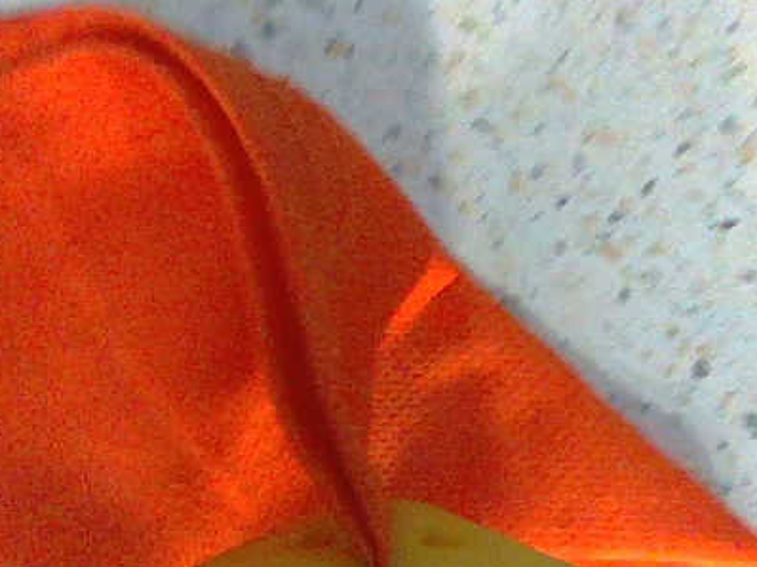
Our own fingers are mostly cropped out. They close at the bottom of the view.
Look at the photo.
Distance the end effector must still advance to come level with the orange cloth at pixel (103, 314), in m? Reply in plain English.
Depth-wise, along the approach, the orange cloth at pixel (103, 314) lies in front of the fingers by 0.018 m.
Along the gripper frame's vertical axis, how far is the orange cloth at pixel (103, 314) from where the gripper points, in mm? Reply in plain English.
The TCP, moving up or down in the gripper's frame to center on the orange cloth at pixel (103, 314), needs to go 22 mm up.
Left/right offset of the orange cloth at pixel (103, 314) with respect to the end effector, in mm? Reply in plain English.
Laterally, the orange cloth at pixel (103, 314) lies away from the gripper tips by 37 mm to the left.
